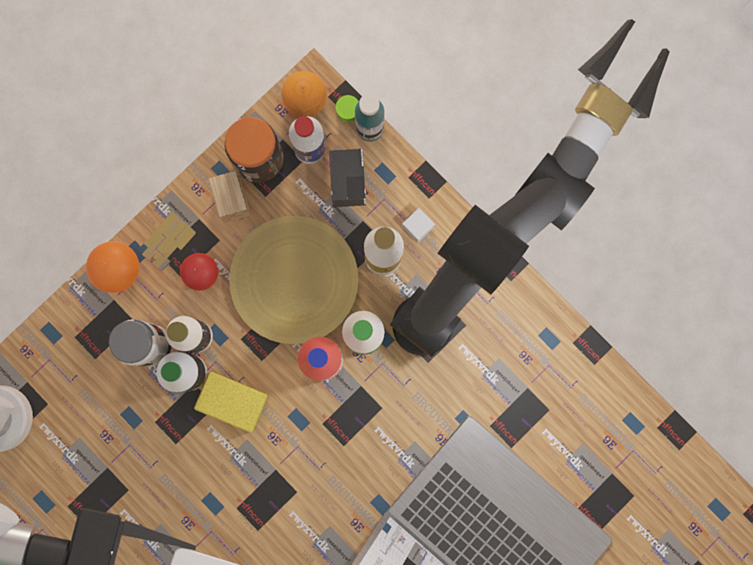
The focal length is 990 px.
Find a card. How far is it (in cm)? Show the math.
Location: (166, 241)
Edge pixels: (149, 261), (184, 222)
Size in the image = sqrt((184 - 149)^2 + (261 - 222)^2) = 52 px
Physical size ≈ 8.6 cm
Depth = focal length * physical size / size in the image = 990 * 8.6 / 52 = 163.7 cm
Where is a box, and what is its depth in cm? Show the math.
Location: (347, 177)
Edge pixels: (345, 149), (349, 206)
Size in the image = sqrt((349 - 345)^2 + (206 - 149)^2) = 57 px
Physical size ≈ 9.1 cm
Depth = focal length * physical size / size in the image = 990 * 9.1 / 57 = 158.1 cm
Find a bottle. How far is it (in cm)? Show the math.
Location: (307, 140)
Edge pixels: (291, 143), (324, 135)
Size in the image = sqrt((324 - 291)^2 + (143 - 135)^2) = 34 px
Physical size ≈ 5.2 cm
Depth = focal length * physical size / size in the image = 990 * 5.2 / 34 = 151.4 cm
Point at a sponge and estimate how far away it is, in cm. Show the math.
Location: (231, 402)
Edge pixels: (202, 389), (260, 414)
Size in the image = sqrt((260 - 202)^2 + (414 - 389)^2) = 63 px
Physical size ≈ 10.1 cm
Depth = focal length * physical size / size in the image = 990 * 10.1 / 63 = 158.7 cm
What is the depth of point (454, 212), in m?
1.640
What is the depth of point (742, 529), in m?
1.590
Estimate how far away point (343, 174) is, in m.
1.584
